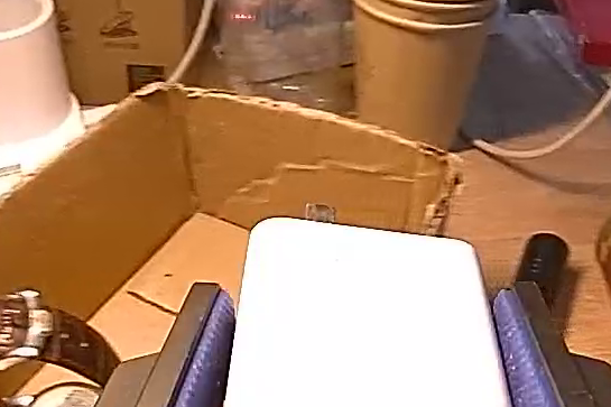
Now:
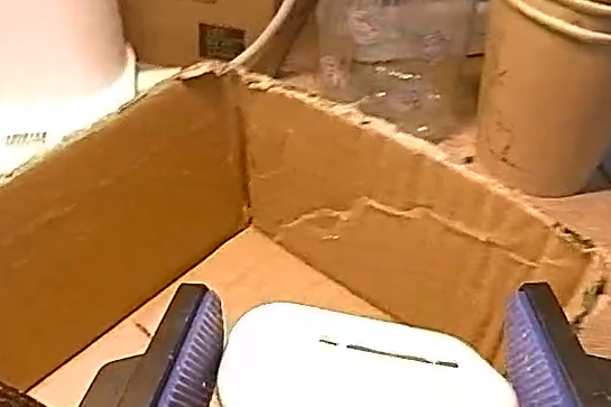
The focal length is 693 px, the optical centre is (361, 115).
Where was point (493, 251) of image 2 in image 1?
[381, 178]
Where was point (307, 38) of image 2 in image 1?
[212, 69]
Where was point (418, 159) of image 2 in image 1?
[318, 123]
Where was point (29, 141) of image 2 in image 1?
[8, 173]
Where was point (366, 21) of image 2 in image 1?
[262, 43]
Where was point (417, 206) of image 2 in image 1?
[322, 159]
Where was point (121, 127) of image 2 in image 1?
[103, 134]
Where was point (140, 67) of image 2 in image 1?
[83, 108]
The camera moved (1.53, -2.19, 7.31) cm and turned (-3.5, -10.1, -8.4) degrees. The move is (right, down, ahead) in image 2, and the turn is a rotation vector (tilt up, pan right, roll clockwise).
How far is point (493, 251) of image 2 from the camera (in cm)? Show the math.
Same point in image 1: (381, 178)
Lens distortion: small
With the camera's turn undone = (381, 178) rotated by (3.5, 10.1, 8.4) degrees = (498, 148)
Disparity in y = 148 − 251 = -103 px
Pixels from centre = 148 − 115 = 33 px
Depth = (focal length × move down − pixels from centre × move ahead) / disparity = (693 × (-2.19) − 33 × 7.31) / (-103) = (-1517.67 − 241.23) / (-103) = -1758.9 / (-103) = 17.1 cm
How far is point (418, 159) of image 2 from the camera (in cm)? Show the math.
Same point in image 1: (318, 123)
Lens distortion: small
With the camera's turn undone = (318, 123) rotated by (3.5, 10.1, 8.4) degrees = (443, 83)
Disparity in y = 83 − 159 = -76 px
Pixels from centre = 83 − 115 = -32 px
Depth = (focal length × move down − pixels from centre × move ahead) / disparity = (693 × (-2.19) − (-32) × 7.31) / (-76) = (-1517.67 − (-233.92)) / (-76) = -1283.75 / (-76) = 16.9 cm
